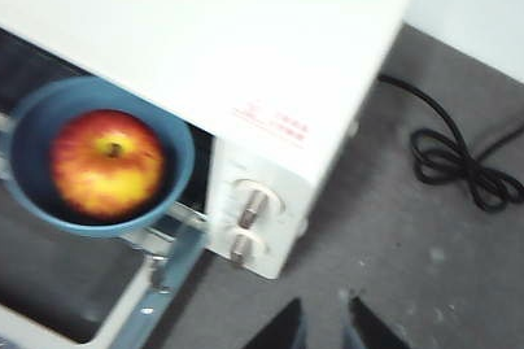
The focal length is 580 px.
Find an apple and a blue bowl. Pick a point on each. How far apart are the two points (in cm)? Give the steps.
Apple: pixel (107, 155), depth ~ 38.2 cm
Blue bowl: pixel (61, 100), depth ~ 40.5 cm
Gap in the image plane ~ 5.6 cm
Depth gap = 40.5 - 38.2 = 2.3 cm
Distance = sqrt(gap in the image plane**2 + depth gap**2) = sqrt(5.6**2 + 2.3**2) = 6.1 cm
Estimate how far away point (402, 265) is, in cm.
56.9
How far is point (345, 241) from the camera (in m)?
0.565
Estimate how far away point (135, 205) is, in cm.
38.9
